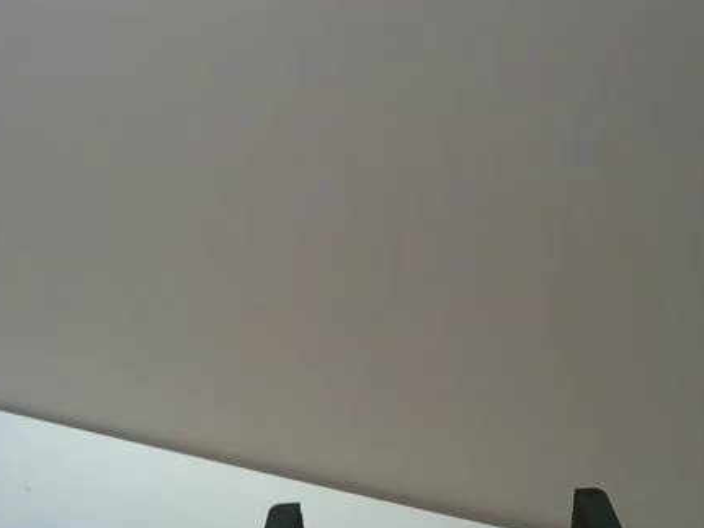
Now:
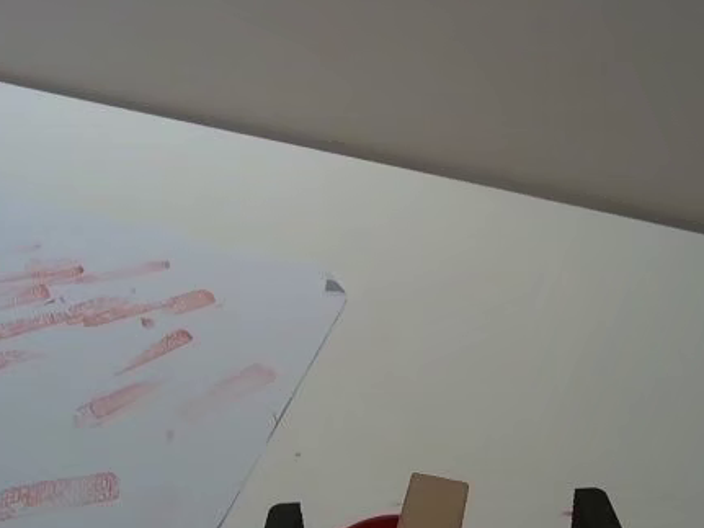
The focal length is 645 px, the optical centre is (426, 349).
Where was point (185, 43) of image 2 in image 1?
[278, 420]
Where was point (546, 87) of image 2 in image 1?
[555, 454]
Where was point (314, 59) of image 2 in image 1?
[374, 433]
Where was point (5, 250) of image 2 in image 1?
out of view
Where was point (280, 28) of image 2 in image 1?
[349, 412]
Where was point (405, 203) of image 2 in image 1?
out of view
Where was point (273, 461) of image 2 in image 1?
out of view
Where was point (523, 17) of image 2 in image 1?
[532, 406]
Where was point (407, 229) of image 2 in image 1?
out of view
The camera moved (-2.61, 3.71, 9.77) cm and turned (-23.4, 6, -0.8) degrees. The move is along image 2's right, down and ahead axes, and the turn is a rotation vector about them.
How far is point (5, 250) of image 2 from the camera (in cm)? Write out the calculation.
In image 1: out of view, so can't triangulate
Estimated depth ≈ 31.8 cm
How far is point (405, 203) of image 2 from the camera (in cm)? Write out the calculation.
In image 1: out of view, so can't triangulate
Estimated depth ≈ 38.2 cm
